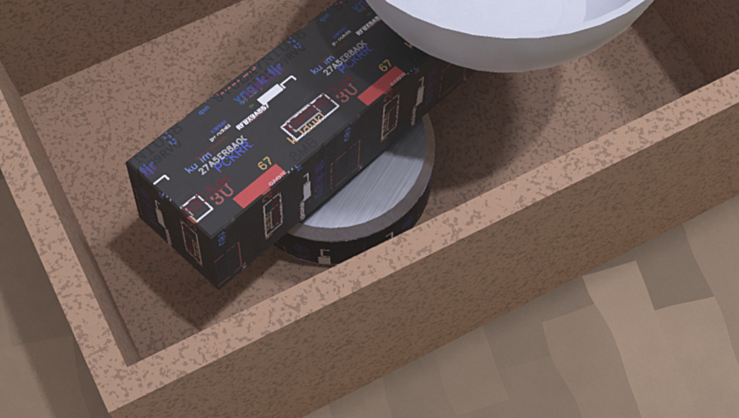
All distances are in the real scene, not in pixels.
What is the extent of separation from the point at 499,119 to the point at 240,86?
0.138m

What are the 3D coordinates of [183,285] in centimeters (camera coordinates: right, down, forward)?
(-7.8, 3.2, 50.2)

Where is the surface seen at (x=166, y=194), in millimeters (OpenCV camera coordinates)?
(-71, -5, 420)

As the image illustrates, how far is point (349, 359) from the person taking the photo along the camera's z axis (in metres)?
0.442

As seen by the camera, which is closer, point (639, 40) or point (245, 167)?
point (245, 167)

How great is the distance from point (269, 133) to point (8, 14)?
13.2 cm

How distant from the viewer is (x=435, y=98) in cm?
48.8

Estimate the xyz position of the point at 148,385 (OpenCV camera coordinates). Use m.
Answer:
(-0.068, 0.054, 0.365)

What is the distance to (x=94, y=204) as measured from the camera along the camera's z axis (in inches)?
20.34

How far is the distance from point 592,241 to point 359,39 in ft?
0.395

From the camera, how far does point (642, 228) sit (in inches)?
19.25

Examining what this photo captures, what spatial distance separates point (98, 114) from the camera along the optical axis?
21.03 inches

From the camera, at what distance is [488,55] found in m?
0.403

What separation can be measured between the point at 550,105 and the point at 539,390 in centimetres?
13.1

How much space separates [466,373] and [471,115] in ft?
0.387

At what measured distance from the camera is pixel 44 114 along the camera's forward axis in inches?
21.03

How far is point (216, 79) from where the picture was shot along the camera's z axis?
54.1cm

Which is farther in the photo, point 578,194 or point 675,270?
point 675,270

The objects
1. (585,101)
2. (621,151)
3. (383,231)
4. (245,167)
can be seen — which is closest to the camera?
(621,151)

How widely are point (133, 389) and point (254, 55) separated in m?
0.222

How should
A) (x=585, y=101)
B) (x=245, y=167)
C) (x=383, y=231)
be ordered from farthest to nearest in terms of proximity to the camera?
(x=585, y=101), (x=383, y=231), (x=245, y=167)

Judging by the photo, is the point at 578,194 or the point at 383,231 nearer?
the point at 578,194

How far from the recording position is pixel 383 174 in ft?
1.586
